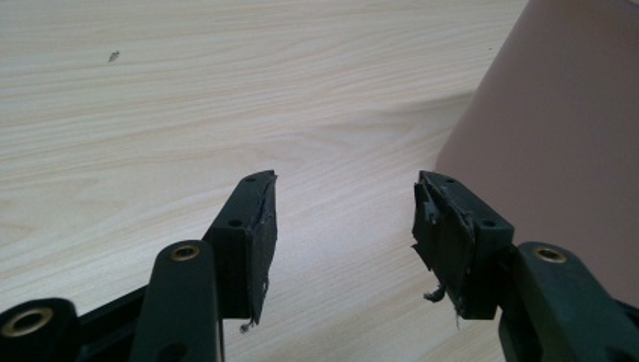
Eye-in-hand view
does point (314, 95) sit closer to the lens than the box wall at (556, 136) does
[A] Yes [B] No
[B] No
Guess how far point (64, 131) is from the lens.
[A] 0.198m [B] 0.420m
[A] 0.198m
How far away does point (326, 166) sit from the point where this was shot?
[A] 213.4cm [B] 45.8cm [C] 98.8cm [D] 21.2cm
[D] 21.2cm
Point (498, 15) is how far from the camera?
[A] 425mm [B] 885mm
[A] 425mm
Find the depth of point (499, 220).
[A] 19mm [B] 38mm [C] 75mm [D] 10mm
[C] 75mm
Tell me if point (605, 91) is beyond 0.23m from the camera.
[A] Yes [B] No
[B] No
